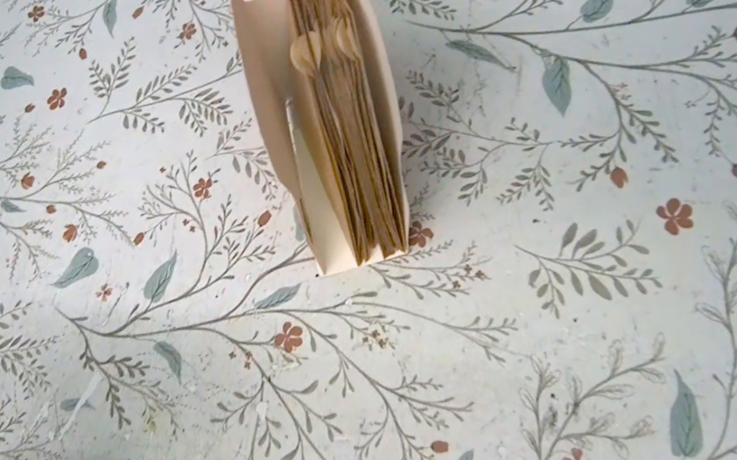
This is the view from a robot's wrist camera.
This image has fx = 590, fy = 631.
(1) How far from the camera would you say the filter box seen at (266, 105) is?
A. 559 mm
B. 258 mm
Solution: B
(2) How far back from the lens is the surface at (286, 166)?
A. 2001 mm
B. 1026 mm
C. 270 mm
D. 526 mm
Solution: C
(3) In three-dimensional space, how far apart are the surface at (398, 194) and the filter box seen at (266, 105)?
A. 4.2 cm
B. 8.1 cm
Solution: B
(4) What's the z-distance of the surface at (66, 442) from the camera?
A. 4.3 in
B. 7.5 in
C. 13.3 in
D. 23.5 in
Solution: C
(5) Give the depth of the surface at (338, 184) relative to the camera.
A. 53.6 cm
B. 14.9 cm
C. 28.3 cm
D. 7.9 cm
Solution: C
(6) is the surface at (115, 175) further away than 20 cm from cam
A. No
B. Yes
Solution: B
